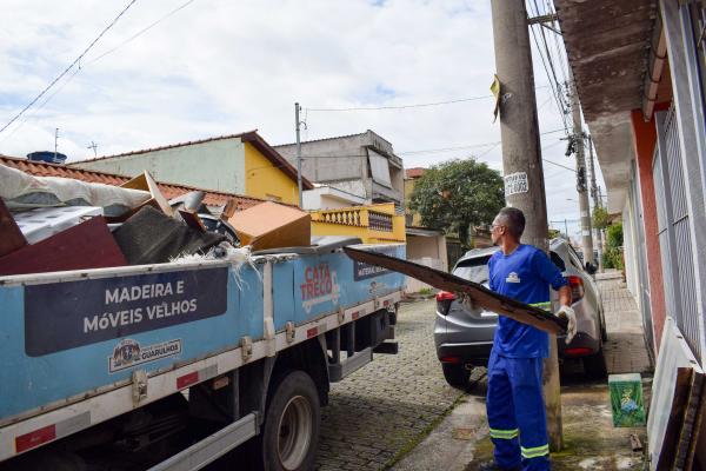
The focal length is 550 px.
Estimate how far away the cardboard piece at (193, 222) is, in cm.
338.7
